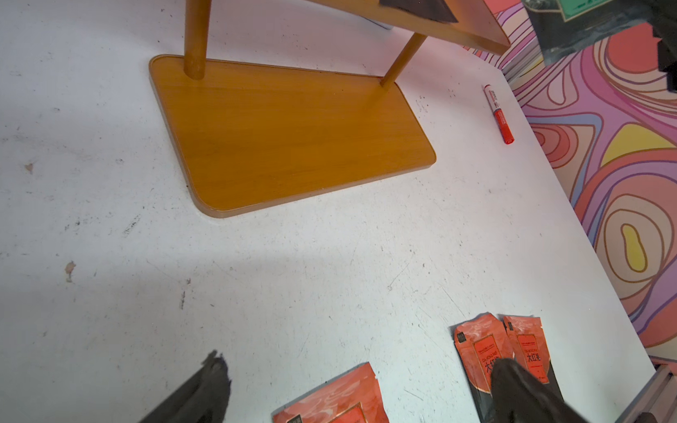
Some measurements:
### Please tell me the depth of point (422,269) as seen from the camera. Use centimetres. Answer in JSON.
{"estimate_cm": 28.2}

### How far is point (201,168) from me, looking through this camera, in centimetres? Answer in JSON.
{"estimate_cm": 20.8}

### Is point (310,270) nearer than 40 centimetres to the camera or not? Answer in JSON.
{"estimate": true}

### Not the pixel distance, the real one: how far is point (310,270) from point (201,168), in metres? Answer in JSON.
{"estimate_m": 0.108}

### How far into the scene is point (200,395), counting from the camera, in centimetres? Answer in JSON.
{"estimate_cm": 8.1}

